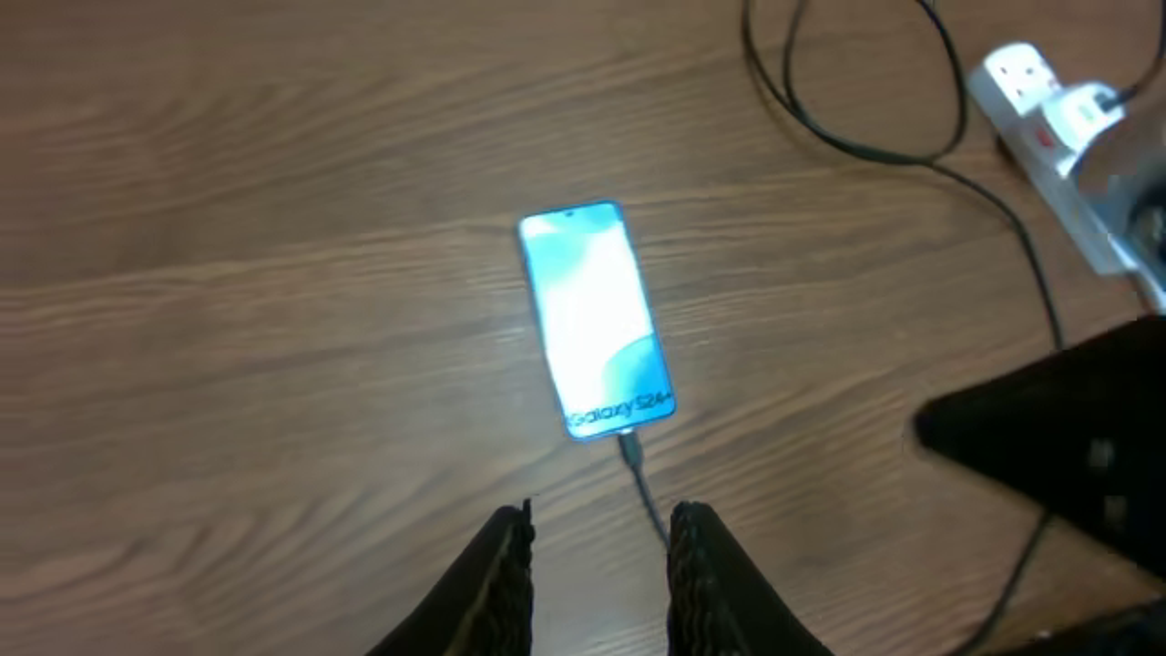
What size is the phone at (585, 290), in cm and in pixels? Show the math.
Real size ≈ 15.6 cm
Edges: (562, 210), (625, 429)
Size in pixels = √((625 - 562)² + (429 - 210)²) = 228 px
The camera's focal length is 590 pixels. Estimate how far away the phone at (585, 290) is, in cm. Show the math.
Distance from the camera = focal length · real size / size in pixels = 590 · 15.6 / 228 = 40.4 cm
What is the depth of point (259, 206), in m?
0.389
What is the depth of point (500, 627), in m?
0.075
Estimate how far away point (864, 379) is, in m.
0.434
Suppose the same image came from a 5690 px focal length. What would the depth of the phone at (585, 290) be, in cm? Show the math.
Distance from the camera = focal length · real size / size in pixels = 5690 · 15.6 / 228 = 389.3 cm
